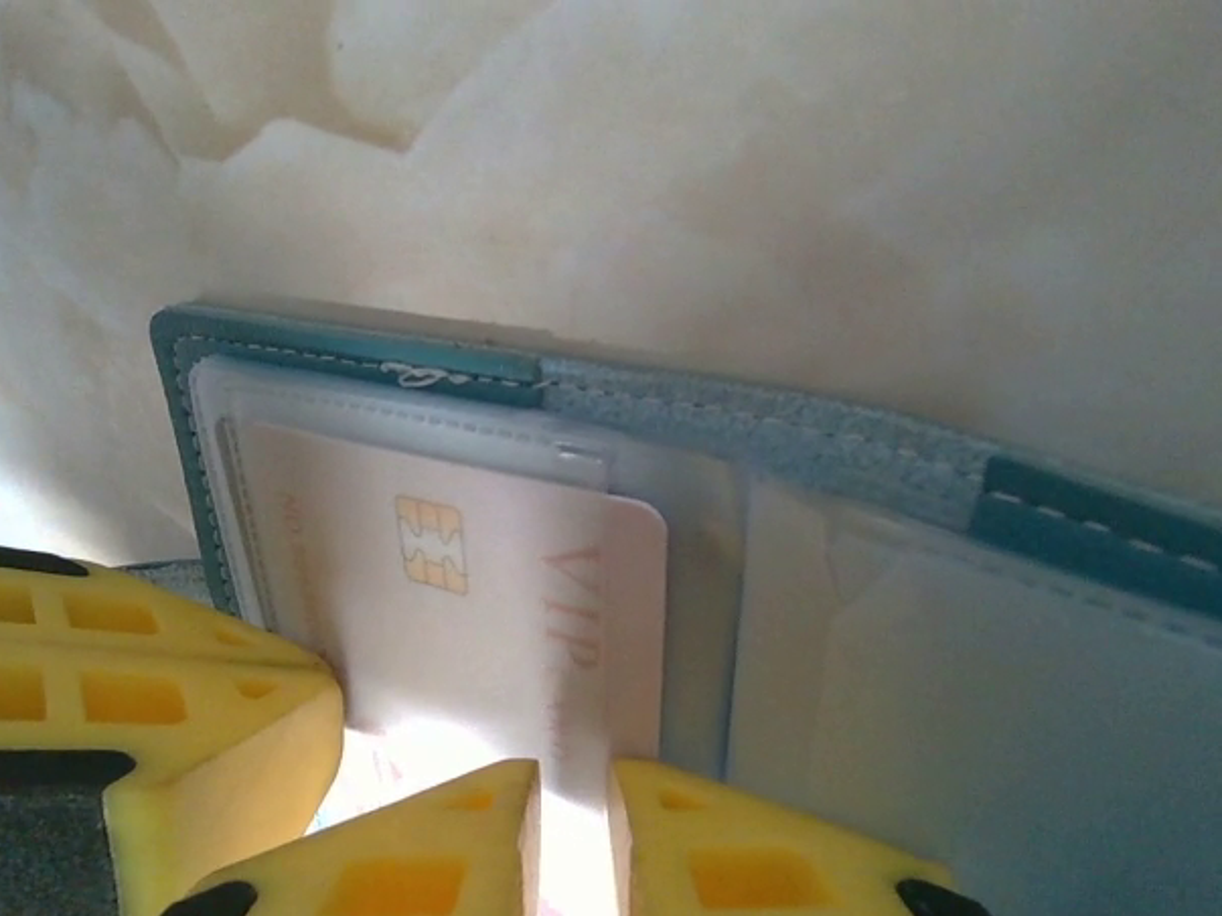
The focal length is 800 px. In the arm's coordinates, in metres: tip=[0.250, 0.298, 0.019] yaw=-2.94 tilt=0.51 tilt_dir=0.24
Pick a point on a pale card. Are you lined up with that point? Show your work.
Pale card: pixel (503, 598)
Going straight down, the gripper lands at: (585, 787)
Gap right in the image ≈ -0.011 m
Gap up in the image ≈ 0.023 m
Image right, in the arm's axes = (cos(yaw), sin(yaw)) = (cos(-2.94), sin(-2.94)) = (-0.980, -0.200)
Image up, in the arm's axes = (-sin(yaw), cos(yaw)) = (0.200, -0.980)
Move = gap right × image right + gap up × image up = -0.011 × (-0.980, -0.200) + 0.023 × (0.200, -0.980) = (0.015, -0.020) m
Goal = tip + move = (0.250, 0.298) + (0.015, -0.020) = (0.265, 0.278) m
Distance to move = √(0.015² + (-0.020)²) = 0.025 m
Lined up (within 0.02 m)? 0.025 ≥ 0.02, so no
